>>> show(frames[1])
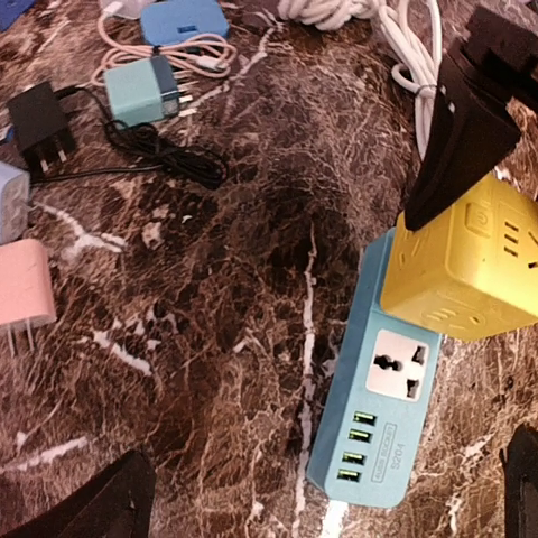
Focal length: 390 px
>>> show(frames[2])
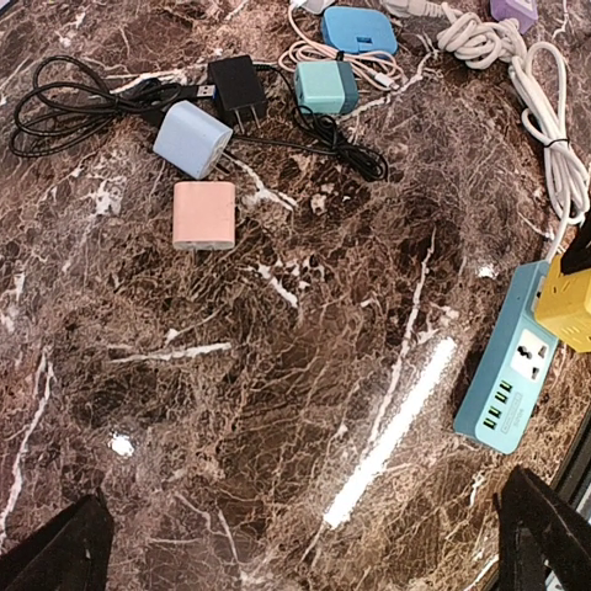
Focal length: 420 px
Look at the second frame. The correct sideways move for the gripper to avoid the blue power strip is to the left.
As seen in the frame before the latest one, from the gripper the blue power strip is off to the right.
